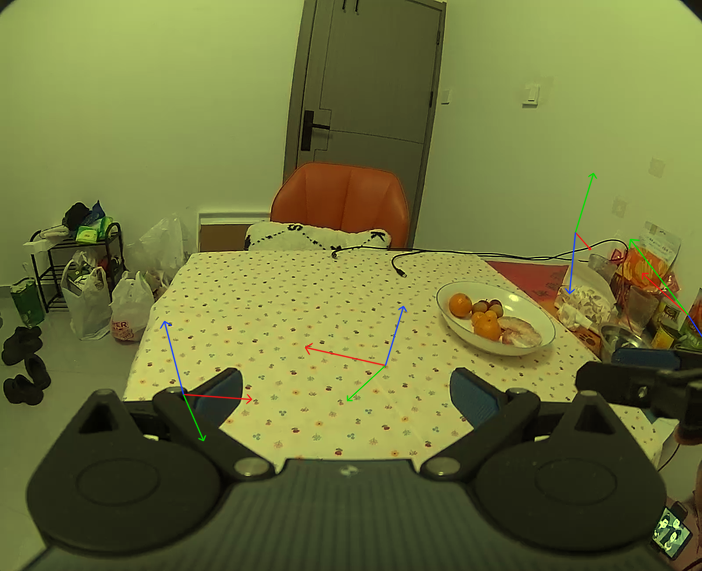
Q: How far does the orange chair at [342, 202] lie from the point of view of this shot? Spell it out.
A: Forty-five inches.
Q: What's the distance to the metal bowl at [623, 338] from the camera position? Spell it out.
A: Eighteen inches.
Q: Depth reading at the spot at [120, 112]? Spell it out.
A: Fifty inches.
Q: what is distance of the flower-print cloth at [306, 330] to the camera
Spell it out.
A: Eighteen inches.
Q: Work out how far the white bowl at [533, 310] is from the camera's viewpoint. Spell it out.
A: Twenty inches.
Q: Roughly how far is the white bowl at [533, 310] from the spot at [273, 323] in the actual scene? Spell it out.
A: Seventeen inches.
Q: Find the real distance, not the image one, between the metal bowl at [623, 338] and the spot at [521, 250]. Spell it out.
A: Thirty-four inches.
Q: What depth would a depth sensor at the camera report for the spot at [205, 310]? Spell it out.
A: Eighteen inches.
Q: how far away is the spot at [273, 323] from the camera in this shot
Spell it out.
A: Eighteen inches.
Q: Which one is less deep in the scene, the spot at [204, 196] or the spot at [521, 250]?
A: The spot at [521, 250].
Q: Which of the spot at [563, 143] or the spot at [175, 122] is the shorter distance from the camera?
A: The spot at [563, 143].
